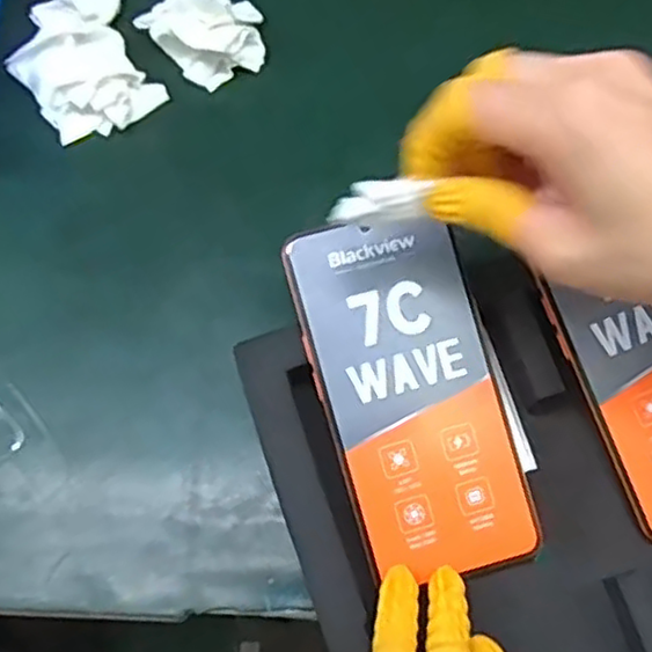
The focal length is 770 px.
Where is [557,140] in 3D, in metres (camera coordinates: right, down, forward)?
(0.072, -0.057, 0.239)

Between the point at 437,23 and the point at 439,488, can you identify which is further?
the point at 437,23

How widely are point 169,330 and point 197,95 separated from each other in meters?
0.130

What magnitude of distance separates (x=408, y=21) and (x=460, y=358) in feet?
0.701

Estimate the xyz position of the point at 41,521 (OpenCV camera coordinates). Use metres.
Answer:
(-0.130, 0.091, 0.358)

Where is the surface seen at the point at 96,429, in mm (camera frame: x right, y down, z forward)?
(-109, 50, 376)

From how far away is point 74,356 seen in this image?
0.391m

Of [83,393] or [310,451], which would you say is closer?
[310,451]

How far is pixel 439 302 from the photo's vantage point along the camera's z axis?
337 millimetres

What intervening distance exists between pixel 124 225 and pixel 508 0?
24.5 centimetres

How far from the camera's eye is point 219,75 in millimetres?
434

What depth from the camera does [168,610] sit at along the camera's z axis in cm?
33.8

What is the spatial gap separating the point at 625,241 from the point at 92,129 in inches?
11.65

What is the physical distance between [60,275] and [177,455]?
11.5cm

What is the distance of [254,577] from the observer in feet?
1.116

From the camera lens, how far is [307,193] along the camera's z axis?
422 millimetres

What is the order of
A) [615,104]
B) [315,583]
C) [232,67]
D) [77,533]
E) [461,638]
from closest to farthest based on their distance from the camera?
[615,104] < [461,638] < [315,583] < [77,533] < [232,67]

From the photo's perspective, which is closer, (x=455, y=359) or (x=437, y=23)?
(x=455, y=359)

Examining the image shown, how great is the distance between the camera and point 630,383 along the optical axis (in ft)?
1.081

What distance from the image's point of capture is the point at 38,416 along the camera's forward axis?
37.8 centimetres

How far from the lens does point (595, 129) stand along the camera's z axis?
0.235m

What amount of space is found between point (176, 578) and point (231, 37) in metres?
0.274

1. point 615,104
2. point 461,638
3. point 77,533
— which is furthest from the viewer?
point 77,533
